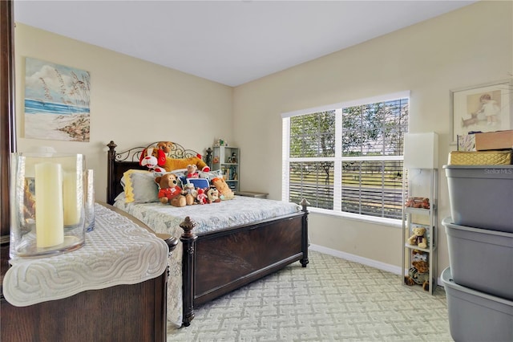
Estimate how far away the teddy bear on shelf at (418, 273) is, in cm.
249.2
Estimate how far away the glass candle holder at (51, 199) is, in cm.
55.5
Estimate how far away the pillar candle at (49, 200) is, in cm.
54.9
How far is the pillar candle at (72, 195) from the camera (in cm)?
60.9
